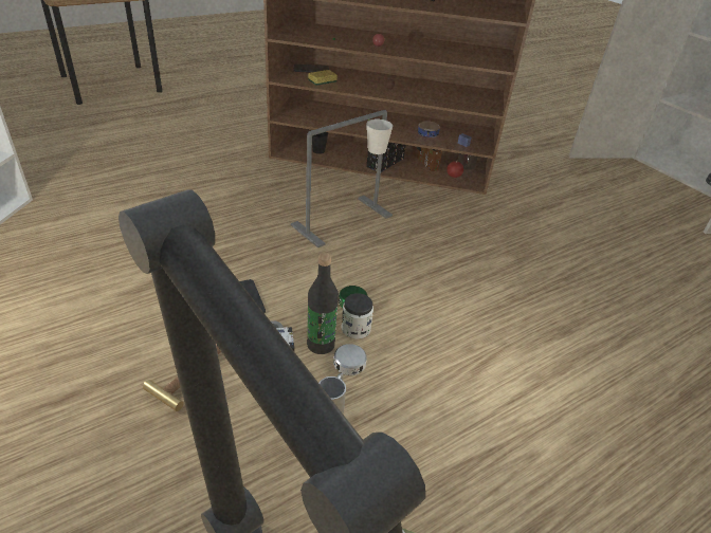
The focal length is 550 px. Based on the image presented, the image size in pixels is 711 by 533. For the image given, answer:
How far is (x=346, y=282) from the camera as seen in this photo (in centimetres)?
169.7

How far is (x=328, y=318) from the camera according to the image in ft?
4.54

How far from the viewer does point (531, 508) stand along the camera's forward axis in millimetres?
1167

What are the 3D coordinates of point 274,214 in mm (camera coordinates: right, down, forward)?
(-292, -189, 1965)

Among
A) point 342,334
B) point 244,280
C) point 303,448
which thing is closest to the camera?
point 303,448

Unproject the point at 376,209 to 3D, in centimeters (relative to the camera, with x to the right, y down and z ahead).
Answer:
(7.5, -20.9, 201.6)

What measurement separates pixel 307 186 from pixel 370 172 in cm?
54.1

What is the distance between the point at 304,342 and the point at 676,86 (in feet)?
6.52

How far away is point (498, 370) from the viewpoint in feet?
4.79

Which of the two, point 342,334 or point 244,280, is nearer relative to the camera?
point 342,334

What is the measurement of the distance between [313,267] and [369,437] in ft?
4.05

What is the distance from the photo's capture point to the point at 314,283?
1.34m

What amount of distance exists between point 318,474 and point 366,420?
83.4 centimetres

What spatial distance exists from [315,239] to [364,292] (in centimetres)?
32.4

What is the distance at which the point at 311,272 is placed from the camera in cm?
172.5

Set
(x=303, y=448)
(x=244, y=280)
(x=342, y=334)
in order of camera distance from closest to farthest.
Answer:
(x=303, y=448) < (x=342, y=334) < (x=244, y=280)

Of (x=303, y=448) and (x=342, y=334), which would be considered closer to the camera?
(x=303, y=448)

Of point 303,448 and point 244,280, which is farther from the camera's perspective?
point 244,280

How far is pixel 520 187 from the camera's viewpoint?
2.24 meters

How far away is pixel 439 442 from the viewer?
127.6 centimetres

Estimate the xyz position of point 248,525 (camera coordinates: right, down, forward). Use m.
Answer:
(-0.193, 0.465, 0.982)

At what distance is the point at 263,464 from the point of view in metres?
1.20

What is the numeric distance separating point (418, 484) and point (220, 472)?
1.614 feet
